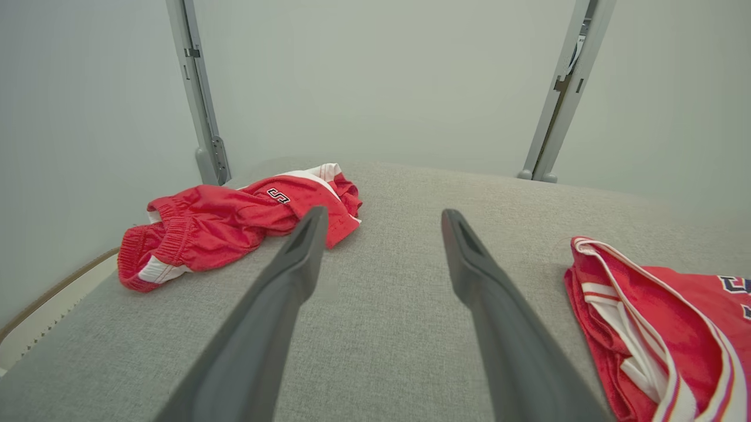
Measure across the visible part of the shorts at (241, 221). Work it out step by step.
Actual size ≈ 24.2 cm
Endpoints: (120, 251), (357, 194)
Size in pixels = √((357 - 120)² + (251 - 194)²) = 244 px
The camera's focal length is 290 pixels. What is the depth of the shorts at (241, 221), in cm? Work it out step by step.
Depth = focal length × actual size / size in pixels = 290 × 24.2 / 244 = 28.8 cm
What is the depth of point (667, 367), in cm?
17.7
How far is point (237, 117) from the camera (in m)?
0.893
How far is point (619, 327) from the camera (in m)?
0.208
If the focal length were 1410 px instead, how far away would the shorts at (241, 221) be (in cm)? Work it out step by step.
Depth = focal length × actual size / size in pixels = 1410 × 24.2 / 244 = 139.8 cm
